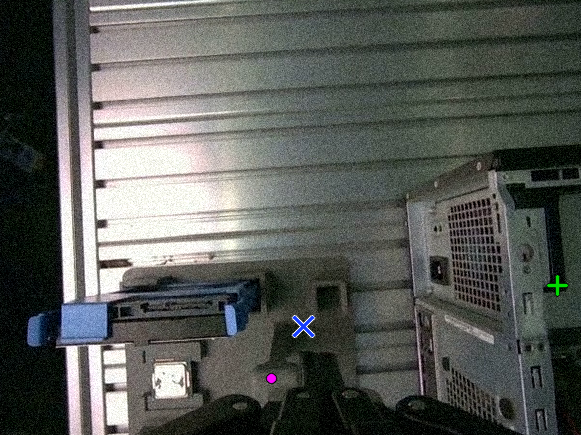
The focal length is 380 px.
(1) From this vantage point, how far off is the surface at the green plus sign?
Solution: 200 mm
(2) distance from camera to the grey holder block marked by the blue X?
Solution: 361 mm
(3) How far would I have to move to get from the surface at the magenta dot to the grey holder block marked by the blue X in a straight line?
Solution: 142 mm
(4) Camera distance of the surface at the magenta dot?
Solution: 221 mm
